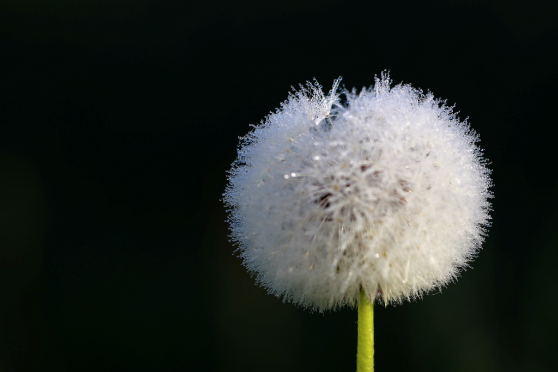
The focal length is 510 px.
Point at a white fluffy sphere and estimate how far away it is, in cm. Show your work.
Pixel: (357, 195)
Endpoints: (230, 213), (489, 178)
Size in the image = √((489 − 230)² + (213 − 178)²) = 261 px
Physical size ≈ 4.4 cm
Distance = focal length × physical size / size in the image = 510 × 4.4 / 261 = 8.6 cm
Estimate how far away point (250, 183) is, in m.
0.092
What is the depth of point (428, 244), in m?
0.084
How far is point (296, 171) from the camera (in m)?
0.086
